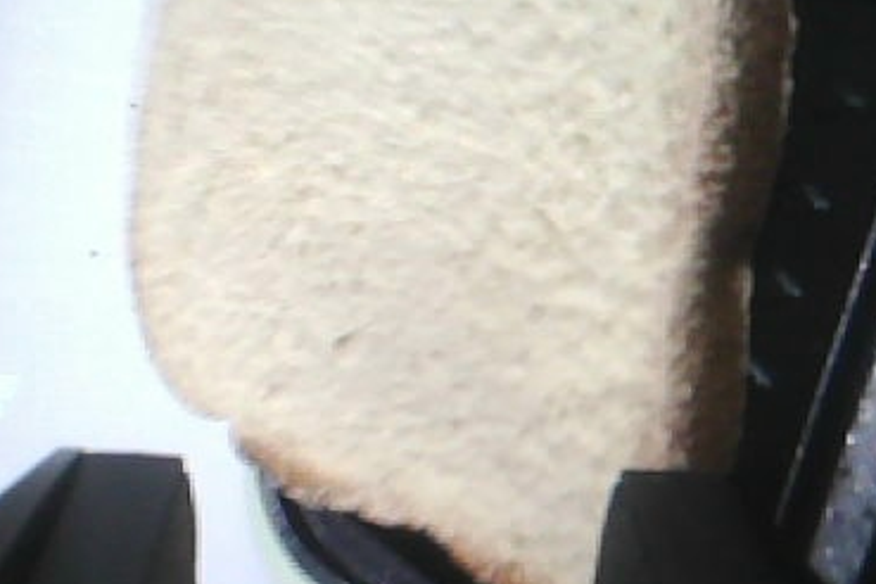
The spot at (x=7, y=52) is 0.000 meters above the table.
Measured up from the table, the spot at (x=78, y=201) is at 0.000 meters.
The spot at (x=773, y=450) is 0.051 meters above the table.
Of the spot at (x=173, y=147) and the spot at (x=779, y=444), the spot at (x=173, y=147) is higher.
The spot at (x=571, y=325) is 0.065 meters above the table.
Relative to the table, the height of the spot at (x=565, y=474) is 0.063 meters.
